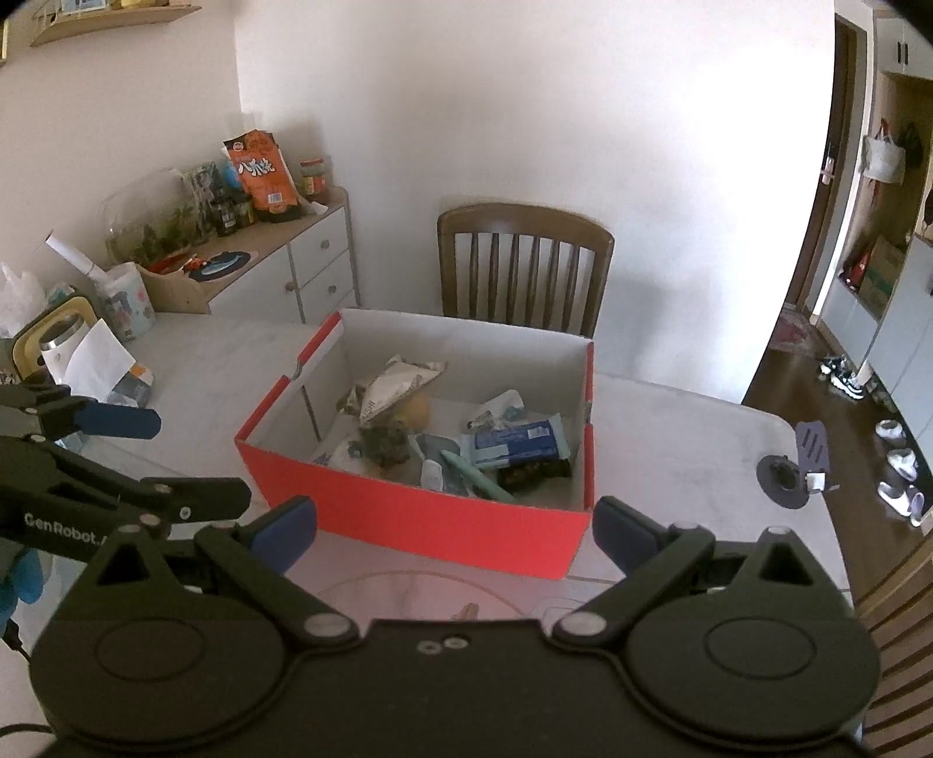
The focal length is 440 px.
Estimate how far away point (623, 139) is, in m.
0.793
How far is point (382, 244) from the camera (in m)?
1.147
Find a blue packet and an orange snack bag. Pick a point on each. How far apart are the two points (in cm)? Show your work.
Blue packet: at (497, 448), depth ≈ 36.8 cm
Orange snack bag: at (254, 154), depth ≈ 81.7 cm
Gap in the image plane ≈ 79.4 cm
Depth gap = 81.7 - 36.8 = 44.9 cm
Distance = √(gap in the image plane² + depth gap²) = √(79.4² + 44.9²) = 91.2 cm
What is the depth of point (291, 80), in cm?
85.8
